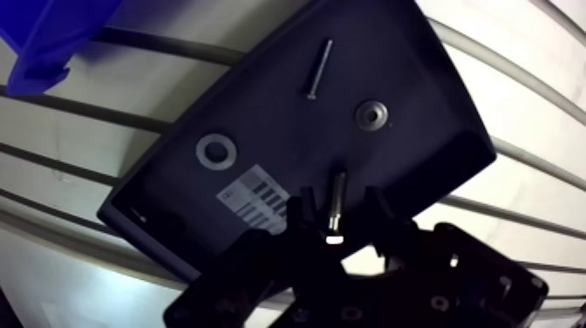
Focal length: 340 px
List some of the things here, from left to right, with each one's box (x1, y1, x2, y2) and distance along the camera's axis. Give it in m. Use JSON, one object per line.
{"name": "blue plastic bin", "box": [0, 0, 121, 95], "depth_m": 0.094}
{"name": "black plastic tray", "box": [99, 0, 495, 281], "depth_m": 0.169}
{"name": "metal washer", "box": [196, 133, 237, 171], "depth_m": 0.184}
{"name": "metal bolt", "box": [307, 39, 333, 100], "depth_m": 0.165}
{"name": "metal bolt", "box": [326, 172, 347, 243], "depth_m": 0.191}
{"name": "metal washer", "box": [356, 100, 389, 132], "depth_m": 0.176}

